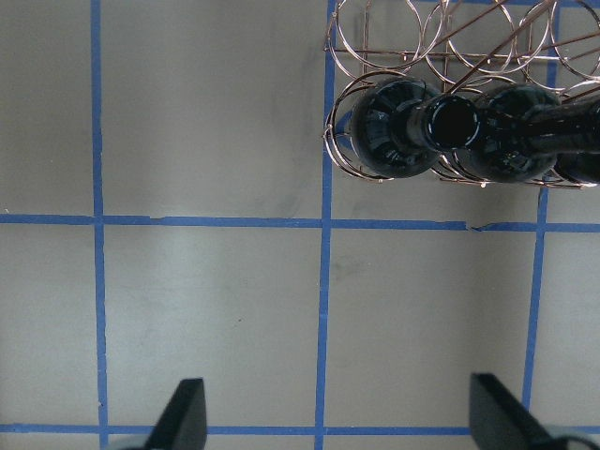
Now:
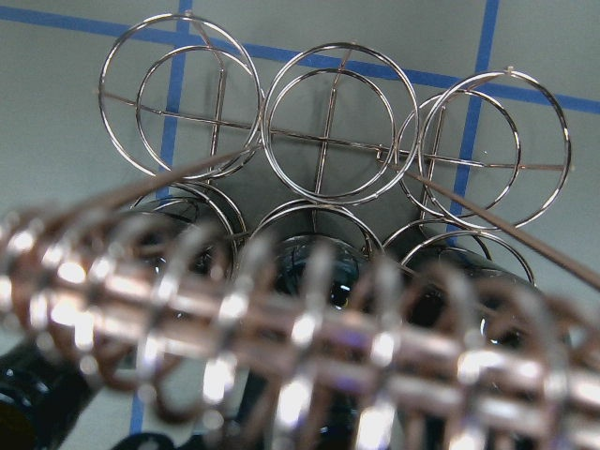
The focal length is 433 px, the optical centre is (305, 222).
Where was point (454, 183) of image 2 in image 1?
[546, 76]
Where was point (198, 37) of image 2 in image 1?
out of view
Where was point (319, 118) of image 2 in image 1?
[440, 39]
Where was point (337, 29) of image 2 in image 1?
out of view
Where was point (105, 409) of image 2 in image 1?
[300, 286]
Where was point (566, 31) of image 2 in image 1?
out of view
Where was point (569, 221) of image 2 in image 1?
out of view
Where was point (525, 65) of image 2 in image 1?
out of view
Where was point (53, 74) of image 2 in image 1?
[240, 32]
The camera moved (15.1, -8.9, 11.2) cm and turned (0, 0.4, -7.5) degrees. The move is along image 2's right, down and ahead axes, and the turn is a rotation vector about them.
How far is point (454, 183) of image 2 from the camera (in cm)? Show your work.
Same point in image 1: (546, 76)
Lens distortion: small
With the camera's turn undone = (546, 76) rotated by (0, -0.4, 7.5) degrees = (559, 109)
Shift in x = 559 − 454 = 105 px
Pixels from centre = 559 − 305 = 254 px
Depth = (focal length × move right − pixels from centre × move ahead) / shift = (433 × 15.1 − 254 × 11.2) / 105 = (6538.3 − 2844.8) / 105 = 3693.5 / 105 = 35.2 cm
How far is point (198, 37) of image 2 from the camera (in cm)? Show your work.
Same point in image 1: out of view, so can't triangulate
Estimated depth ≈ 33.2 cm
